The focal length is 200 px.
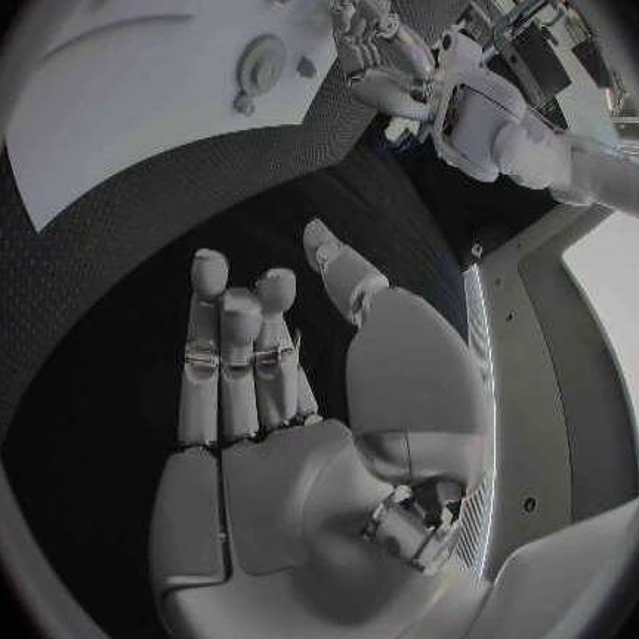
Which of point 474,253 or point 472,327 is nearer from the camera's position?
point 472,327

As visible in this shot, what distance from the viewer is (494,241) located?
1.88m

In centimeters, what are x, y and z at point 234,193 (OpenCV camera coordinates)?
(-14.9, -17.5, 30.1)

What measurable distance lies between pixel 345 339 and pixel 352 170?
1.03m

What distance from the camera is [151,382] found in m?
0.37

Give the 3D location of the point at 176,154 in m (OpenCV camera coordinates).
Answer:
(-0.153, -0.138, 0.150)

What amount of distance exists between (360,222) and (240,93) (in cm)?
104.4

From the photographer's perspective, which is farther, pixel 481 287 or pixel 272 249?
pixel 481 287

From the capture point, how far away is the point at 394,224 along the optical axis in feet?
4.46

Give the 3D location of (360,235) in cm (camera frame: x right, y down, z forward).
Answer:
(22.9, -37.6, 106.5)

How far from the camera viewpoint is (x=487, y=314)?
163.0cm

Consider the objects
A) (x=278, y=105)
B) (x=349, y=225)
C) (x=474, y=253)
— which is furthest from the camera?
(x=474, y=253)

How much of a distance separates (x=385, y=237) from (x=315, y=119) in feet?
3.37

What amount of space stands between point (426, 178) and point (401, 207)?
0.96 meters

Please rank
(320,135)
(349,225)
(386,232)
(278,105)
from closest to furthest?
(278,105) → (320,135) → (349,225) → (386,232)

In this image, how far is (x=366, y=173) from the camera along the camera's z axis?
1.36 metres

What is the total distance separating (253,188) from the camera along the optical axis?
34.4 cm

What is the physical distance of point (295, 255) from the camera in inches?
30.60

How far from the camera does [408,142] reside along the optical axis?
1.27m

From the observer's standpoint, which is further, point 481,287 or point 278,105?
point 481,287

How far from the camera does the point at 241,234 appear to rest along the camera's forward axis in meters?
0.66

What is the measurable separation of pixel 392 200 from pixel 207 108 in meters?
1.65

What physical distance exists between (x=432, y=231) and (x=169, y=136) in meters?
2.32
